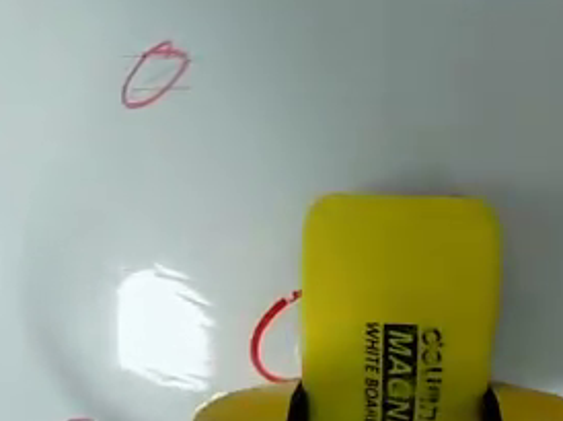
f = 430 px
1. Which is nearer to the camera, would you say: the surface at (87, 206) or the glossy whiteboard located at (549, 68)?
The glossy whiteboard located at (549, 68).
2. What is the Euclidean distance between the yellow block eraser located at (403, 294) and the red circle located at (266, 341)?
2.4 in.
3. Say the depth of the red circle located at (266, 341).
5.4 in.
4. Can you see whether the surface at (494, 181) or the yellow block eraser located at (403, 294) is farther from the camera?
The surface at (494, 181).
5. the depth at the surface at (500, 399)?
3.2 in.
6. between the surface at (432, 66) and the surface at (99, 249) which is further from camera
The surface at (99, 249).
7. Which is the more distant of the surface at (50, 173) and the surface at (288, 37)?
The surface at (50, 173).
